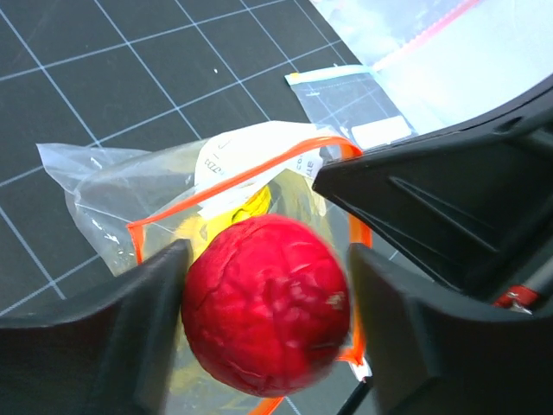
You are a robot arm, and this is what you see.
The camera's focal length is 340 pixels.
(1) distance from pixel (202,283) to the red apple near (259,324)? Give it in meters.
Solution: The distance is about 0.025 meters.
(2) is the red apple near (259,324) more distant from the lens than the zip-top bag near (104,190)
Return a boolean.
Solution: false
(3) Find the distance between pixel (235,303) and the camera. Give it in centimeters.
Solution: 10.7 centimeters.
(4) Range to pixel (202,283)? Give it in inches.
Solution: Approximately 4.5 inches.
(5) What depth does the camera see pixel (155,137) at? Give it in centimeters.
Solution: It's roughly 39.7 centimeters from the lens.
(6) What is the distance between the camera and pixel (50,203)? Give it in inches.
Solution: Depth: 13.0 inches.
